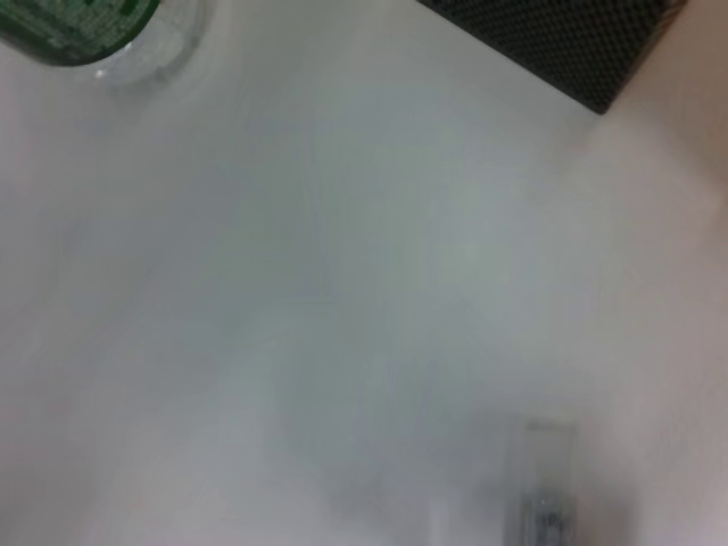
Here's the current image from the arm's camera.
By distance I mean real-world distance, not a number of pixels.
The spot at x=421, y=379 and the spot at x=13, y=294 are 13.8cm apart.
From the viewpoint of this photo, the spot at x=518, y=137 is 20.4cm away.
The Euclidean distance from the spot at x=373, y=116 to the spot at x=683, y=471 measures 13.5cm.
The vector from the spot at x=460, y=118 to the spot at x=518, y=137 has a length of 1.8cm.
